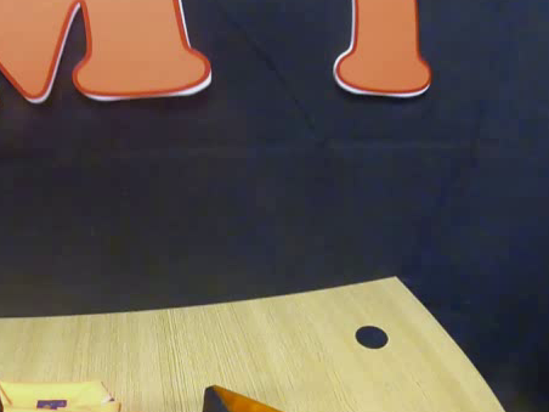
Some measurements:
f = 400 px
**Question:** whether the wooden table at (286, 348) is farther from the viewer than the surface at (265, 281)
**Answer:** no

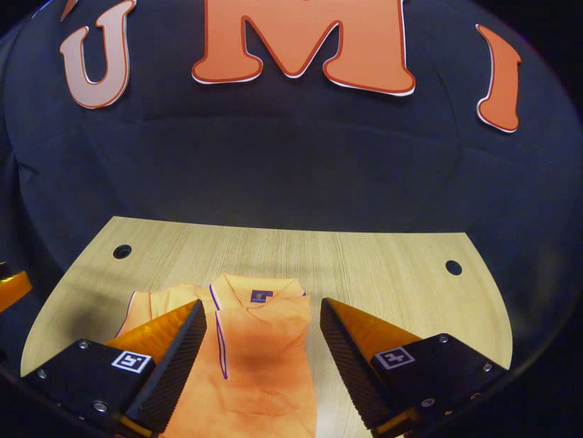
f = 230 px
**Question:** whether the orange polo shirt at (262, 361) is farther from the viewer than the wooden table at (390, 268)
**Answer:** no

